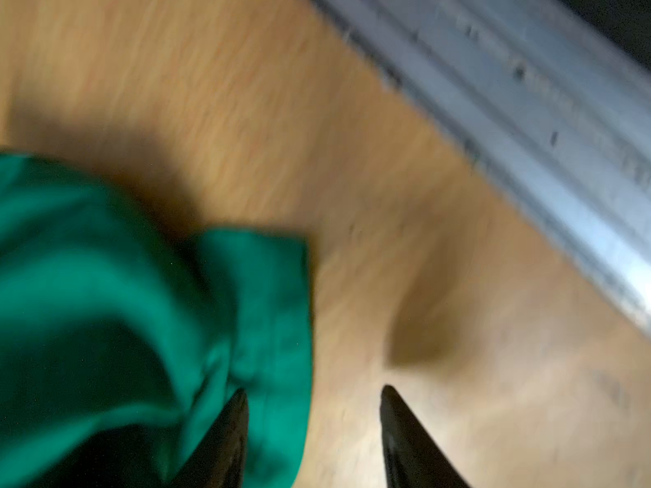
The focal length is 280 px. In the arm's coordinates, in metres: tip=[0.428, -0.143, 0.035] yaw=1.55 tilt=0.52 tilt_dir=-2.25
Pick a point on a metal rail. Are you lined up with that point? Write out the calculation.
Metal rail: at (549, 128)
Where the gripper would land: (321, 366)
Error right in the image ≈ 0.066 m
Error up in the image ≈ 0.082 m
Image right, in the arm's axes = (cos(yaw), sin(yaw)) = (cos(1.55), sin(1.55)) = (0.021, 1.000)
Image up, in the arm's axes = (-sin(yaw), cos(yaw)) = (-1.000, 0.021)
Move = error right × image right + error up × image up = 0.066 × (0.021, 1.000) + 0.082 × (-1.000, 0.021) = (-0.081, 0.068) m
Goal = tip + move = (0.428, -0.143) + (-0.081, 0.068) = (0.347, -0.075) m
Length of the move = √((-0.081)² + 0.068²) = 0.106 m
Lined up (within 0.02 m)? 0.106 ≥ 0.02, so no
